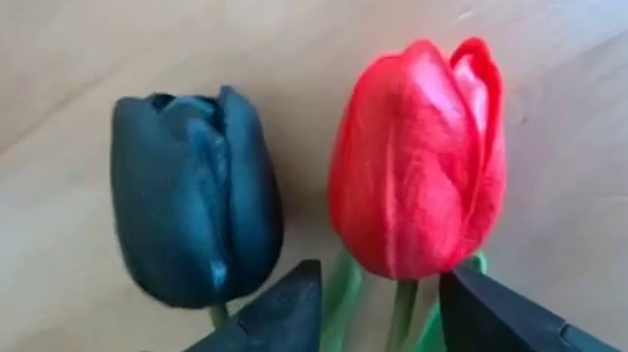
If this photo were rotated 90 degrees clockwise, would the red tulip at <417, 176> end up above or below the near-black tulip at <194, 185>?
Below.
To pass between the red tulip at <417, 176> and the near-black tulip at <194, 185> without going around either, which side of the near-black tulip at <194, 185> should the fingers skim past, left or right?
Right.
